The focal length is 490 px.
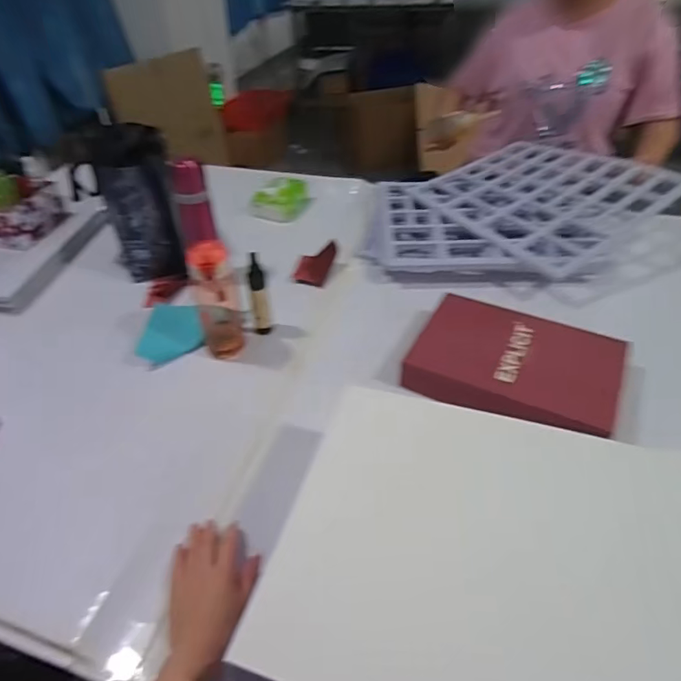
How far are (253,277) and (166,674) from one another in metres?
0.57

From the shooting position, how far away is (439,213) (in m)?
1.14

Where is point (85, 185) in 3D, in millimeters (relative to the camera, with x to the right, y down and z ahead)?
(-540, -325, 1002)

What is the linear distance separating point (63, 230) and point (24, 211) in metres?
0.09

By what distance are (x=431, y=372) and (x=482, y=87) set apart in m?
1.04

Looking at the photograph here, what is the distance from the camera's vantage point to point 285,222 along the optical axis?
1257mm

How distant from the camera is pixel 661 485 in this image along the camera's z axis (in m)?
0.56

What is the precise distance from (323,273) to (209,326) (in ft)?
0.99

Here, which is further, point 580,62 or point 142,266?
point 580,62

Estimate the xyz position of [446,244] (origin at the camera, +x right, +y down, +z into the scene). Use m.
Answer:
(0.220, -0.202, 1.069)

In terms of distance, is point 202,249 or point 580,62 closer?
point 202,249

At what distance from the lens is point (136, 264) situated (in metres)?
1.03

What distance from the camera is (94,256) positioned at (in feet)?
3.56

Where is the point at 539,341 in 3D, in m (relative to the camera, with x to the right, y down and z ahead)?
(0.317, 0.003, 0.816)

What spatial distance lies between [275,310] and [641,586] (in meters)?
0.93

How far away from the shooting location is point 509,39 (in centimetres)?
131.7

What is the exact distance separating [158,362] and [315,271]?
0.38 metres

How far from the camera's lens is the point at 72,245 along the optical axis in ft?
3.55

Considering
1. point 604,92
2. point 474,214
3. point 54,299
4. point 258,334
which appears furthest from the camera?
point 604,92

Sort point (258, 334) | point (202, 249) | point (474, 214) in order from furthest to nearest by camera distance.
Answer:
point (474, 214) → point (258, 334) → point (202, 249)

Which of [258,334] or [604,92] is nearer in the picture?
[258,334]

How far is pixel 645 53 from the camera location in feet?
4.05

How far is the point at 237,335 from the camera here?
873 mm
